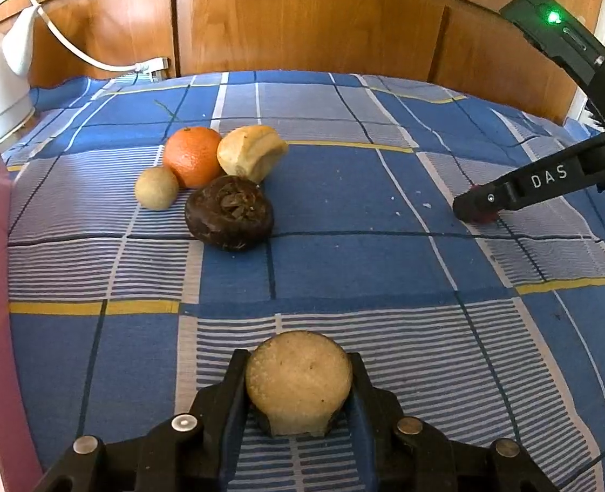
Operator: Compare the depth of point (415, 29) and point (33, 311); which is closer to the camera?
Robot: Comparing how far point (415, 29) and point (33, 311) are from the camera, the nearer is point (33, 311).
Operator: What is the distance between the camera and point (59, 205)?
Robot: Point (59, 205) has a depth from the camera of 175 millimeters.
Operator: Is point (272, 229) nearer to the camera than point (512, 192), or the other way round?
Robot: In the depth comparison of point (512, 192) and point (272, 229), the closer one is point (512, 192).
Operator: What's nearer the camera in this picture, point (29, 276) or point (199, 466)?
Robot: Between point (199, 466) and point (29, 276), the nearer to the camera turns out to be point (199, 466).
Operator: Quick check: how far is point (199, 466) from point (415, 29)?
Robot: The distance of point (199, 466) from point (415, 29) is about 549 millimeters.
